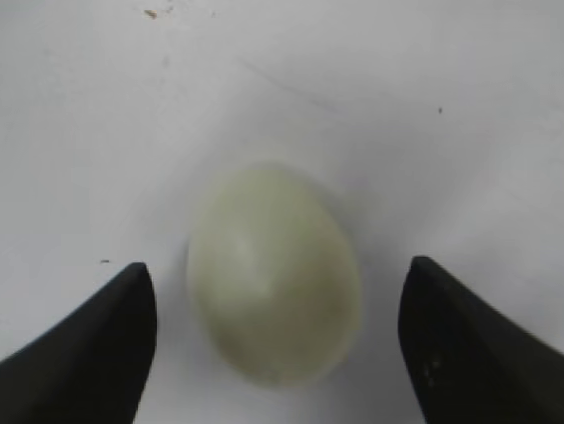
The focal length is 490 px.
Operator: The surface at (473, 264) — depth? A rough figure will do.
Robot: 15 cm.
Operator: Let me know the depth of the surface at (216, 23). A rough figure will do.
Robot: 13 cm.
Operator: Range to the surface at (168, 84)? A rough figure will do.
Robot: 13 cm.
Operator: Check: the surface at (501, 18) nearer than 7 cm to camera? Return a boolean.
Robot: False
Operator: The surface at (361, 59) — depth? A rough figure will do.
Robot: 13 cm.
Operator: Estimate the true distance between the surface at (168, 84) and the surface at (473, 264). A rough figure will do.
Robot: 10 cm.
